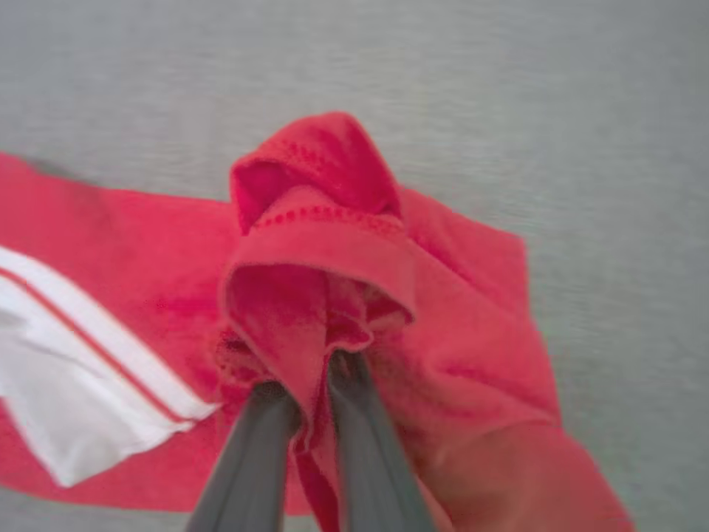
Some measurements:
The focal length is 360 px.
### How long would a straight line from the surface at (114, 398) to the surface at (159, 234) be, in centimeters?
~7 cm

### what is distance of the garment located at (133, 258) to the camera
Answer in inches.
~6 in

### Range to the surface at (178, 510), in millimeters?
~143 mm

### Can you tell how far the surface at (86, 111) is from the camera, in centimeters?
~21 cm

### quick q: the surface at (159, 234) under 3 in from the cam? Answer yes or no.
no

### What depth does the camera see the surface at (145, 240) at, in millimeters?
~160 mm

